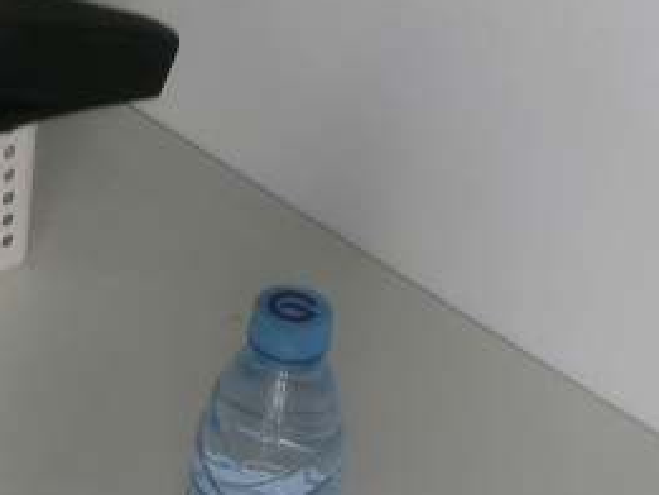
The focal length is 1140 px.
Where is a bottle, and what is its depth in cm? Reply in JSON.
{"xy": [266, 463], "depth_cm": 45.5}
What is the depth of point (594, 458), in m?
0.630
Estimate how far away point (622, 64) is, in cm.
56.8
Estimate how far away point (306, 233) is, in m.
0.798
